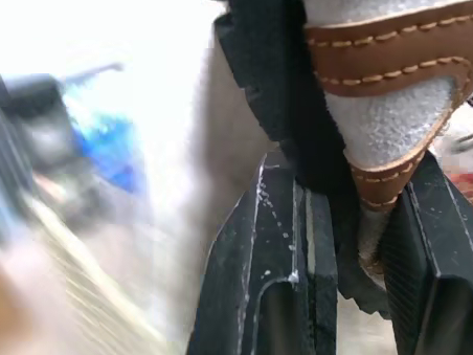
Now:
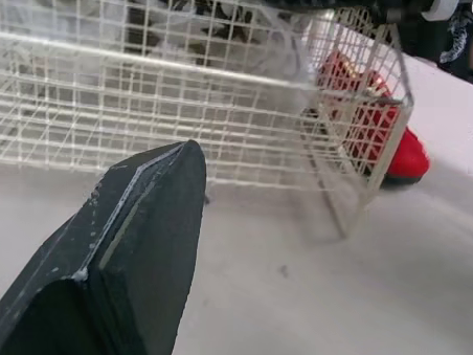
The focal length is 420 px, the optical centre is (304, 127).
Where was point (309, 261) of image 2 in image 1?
out of view
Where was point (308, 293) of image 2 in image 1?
out of view
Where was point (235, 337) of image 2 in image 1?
out of view
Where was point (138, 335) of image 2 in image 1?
on the gripper
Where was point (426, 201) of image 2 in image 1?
out of view
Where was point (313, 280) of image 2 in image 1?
out of view
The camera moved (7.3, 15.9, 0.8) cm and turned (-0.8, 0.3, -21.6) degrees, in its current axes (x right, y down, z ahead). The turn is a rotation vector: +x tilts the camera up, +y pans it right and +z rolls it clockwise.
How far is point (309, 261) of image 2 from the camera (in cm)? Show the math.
Same point in image 1: out of view, so can't triangulate
Depth by eye ~ 25.5 cm
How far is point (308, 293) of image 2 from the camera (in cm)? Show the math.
Same point in image 1: out of view, so can't triangulate
Depth by eye ~ 23.3 cm
